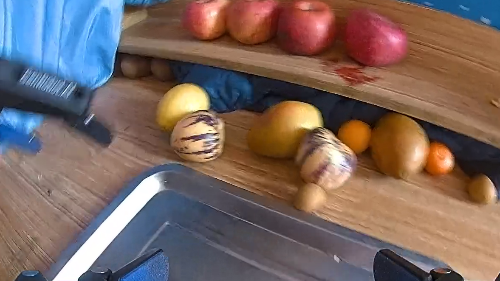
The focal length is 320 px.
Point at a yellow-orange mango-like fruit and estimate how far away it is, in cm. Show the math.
Pixel: (286, 127)
Edges: (259, 155), (306, 103)
Size in the image = √((306 − 259)² + (155 − 103)²) = 70 px
Physical size ≈ 6.9 cm
Depth = focal length × physical size / size in the image = 320 × 6.9 / 70 = 31.5 cm
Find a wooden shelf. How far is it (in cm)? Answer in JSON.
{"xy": [480, 104], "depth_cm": 27.1}
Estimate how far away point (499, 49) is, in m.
0.268
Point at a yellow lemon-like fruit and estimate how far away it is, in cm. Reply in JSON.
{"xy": [182, 104], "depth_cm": 32.2}
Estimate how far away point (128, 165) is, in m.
0.322
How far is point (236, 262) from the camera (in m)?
0.236
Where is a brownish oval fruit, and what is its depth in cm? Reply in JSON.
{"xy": [399, 144], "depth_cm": 27.3}
